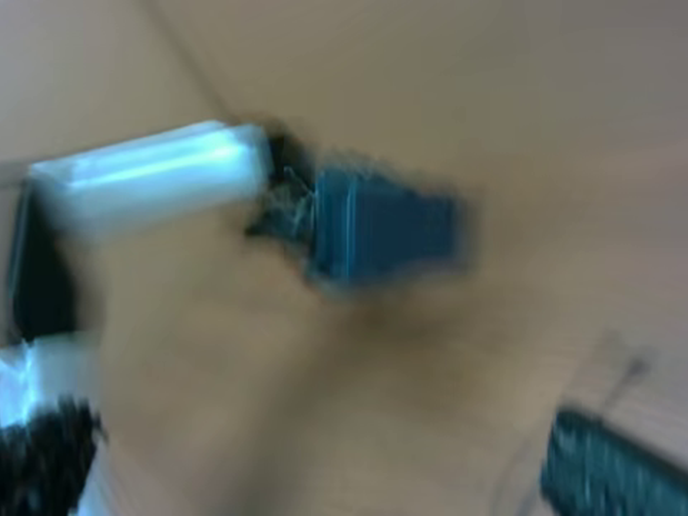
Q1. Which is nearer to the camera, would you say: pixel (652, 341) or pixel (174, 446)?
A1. pixel (652, 341)

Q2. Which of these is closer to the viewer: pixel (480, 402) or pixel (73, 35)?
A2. pixel (480, 402)

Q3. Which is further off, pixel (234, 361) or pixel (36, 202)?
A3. pixel (234, 361)

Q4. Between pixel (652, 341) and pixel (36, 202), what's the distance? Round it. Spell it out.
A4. fifty-two centimetres

